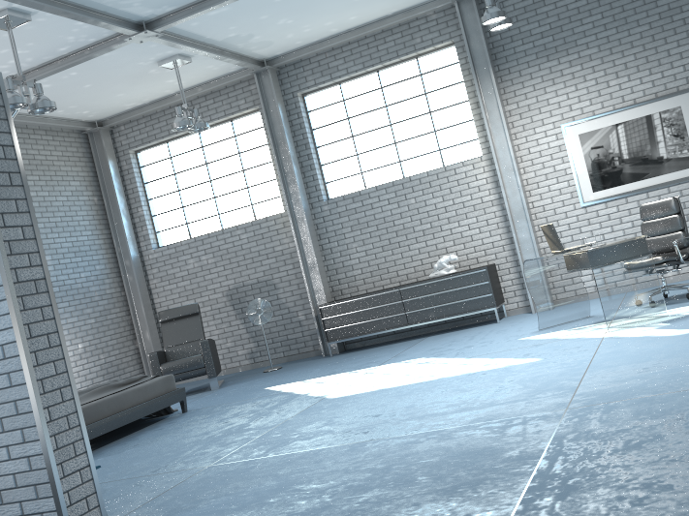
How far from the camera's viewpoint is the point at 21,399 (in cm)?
426

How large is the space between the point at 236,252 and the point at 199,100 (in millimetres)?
2208

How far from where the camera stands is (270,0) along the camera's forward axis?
9059mm

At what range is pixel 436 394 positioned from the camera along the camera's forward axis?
629 cm

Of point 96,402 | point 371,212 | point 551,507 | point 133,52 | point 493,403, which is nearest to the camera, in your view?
point 551,507

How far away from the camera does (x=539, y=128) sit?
1039 cm

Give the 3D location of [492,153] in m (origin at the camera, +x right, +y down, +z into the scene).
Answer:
(1.77, -1.25, 10.31)

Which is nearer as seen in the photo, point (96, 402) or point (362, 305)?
point (96, 402)

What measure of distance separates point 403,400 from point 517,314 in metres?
4.60

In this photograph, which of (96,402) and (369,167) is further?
(369,167)

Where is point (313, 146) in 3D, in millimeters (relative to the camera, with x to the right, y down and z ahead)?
(-420, -1504, 11583)

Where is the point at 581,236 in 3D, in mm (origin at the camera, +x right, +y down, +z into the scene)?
(2829, -254, 10311)

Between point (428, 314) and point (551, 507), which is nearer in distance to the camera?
point (551, 507)

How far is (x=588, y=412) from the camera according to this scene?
180 inches

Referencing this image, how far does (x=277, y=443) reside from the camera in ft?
19.2

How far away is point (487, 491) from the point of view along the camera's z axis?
142 inches

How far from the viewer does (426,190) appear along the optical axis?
10947 mm

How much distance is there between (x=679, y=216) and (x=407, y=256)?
145 inches

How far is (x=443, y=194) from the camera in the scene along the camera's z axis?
428 inches

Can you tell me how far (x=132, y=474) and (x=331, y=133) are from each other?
6557mm

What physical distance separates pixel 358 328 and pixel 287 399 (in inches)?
117

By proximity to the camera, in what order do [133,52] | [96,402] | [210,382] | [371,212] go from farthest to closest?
[371,212] > [210,382] > [133,52] > [96,402]

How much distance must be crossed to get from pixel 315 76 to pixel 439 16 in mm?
1805
